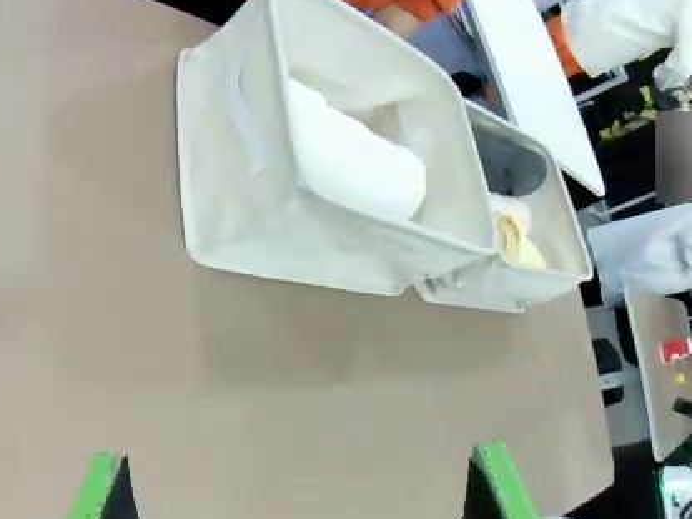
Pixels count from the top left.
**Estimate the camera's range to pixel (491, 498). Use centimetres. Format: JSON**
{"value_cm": 11.6}

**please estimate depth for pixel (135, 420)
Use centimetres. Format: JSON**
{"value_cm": 39.3}

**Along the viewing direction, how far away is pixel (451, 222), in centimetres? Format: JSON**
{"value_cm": 63.1}

